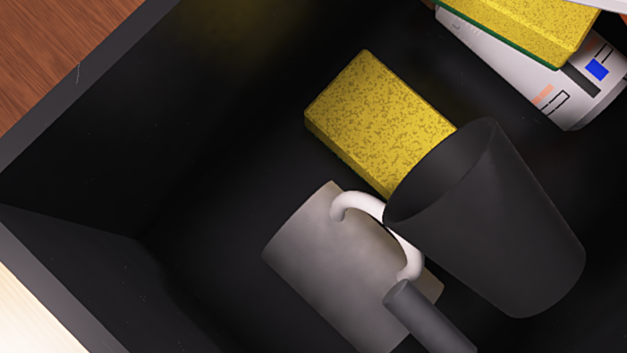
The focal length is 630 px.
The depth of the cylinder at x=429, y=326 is 0.349 m.
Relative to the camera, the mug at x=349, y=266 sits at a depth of 0.375 m.
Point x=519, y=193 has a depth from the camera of 0.302 m.
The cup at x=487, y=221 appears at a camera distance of 0.298 m.
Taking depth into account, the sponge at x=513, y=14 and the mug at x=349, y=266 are 0.178 m apart.
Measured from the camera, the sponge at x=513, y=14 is 0.372 m away.
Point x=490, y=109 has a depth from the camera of 0.463 m.
